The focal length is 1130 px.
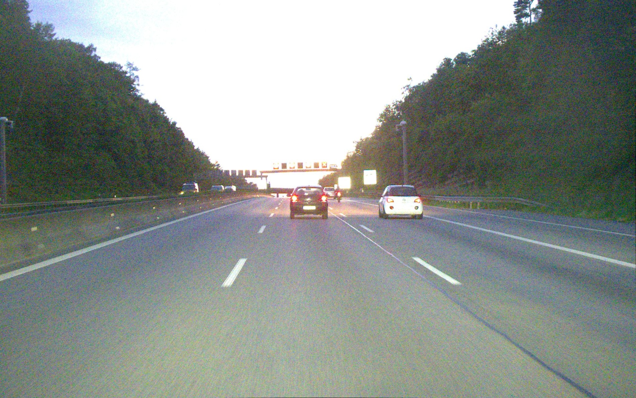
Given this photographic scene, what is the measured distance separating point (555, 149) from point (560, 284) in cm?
6176

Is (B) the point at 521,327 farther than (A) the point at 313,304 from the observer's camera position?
No

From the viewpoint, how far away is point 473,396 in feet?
26.6

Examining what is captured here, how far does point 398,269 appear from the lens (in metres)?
20.0

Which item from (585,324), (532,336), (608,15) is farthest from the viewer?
(608,15)

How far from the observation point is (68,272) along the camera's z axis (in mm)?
19166

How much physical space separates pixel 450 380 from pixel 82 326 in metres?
4.73

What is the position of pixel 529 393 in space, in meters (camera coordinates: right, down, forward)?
(1.58, 1.45, 8.38)

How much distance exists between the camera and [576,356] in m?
9.97

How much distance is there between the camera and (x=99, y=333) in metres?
11.4

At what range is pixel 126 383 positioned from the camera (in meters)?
8.65

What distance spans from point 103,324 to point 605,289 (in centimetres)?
770

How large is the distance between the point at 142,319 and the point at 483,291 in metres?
5.49

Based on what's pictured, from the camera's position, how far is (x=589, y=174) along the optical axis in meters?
63.0

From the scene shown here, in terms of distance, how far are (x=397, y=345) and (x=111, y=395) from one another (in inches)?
128

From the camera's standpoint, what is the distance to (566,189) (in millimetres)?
65074

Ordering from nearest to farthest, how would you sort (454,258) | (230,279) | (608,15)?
1. (230,279)
2. (454,258)
3. (608,15)

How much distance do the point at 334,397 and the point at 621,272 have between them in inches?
492

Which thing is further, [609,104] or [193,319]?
[609,104]

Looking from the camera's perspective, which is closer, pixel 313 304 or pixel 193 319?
pixel 193 319

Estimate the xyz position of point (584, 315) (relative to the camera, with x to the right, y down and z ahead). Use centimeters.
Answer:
(311, 139, 1316)

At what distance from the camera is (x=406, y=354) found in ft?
32.9

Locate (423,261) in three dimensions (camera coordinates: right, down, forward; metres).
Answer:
(2.07, 1.28, 21.90)
